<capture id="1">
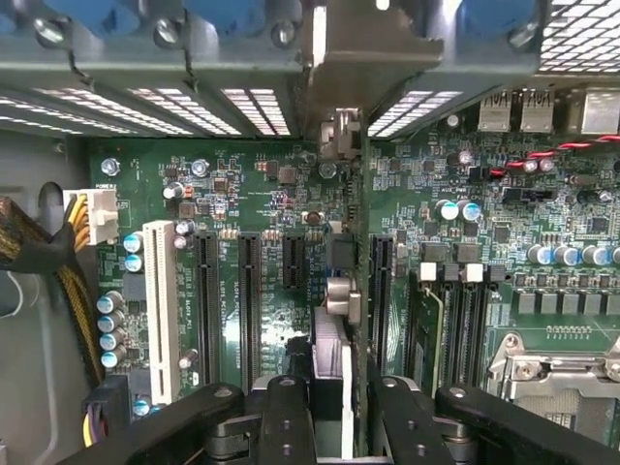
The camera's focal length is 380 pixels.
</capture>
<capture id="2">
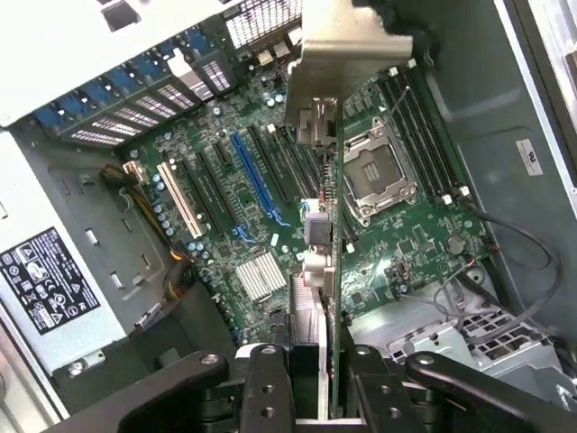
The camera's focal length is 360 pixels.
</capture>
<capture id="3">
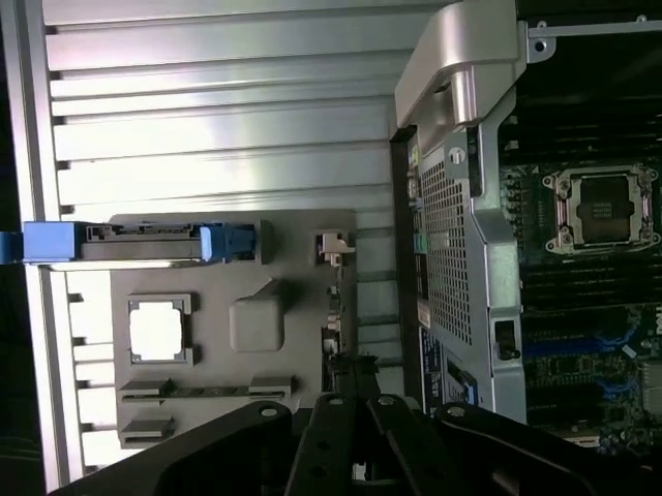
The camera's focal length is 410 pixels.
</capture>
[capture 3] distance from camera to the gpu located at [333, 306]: 30 centimeters
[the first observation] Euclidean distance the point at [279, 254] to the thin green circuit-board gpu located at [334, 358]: 7 centimeters
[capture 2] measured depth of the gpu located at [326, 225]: 13 centimeters
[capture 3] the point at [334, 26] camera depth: 36 centimeters
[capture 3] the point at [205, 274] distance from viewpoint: 36 centimeters
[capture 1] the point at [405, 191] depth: 18 centimeters
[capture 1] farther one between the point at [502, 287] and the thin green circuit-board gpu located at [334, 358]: the point at [502, 287]
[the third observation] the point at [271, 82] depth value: 36 centimeters
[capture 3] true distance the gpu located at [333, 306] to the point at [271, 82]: 21 centimeters
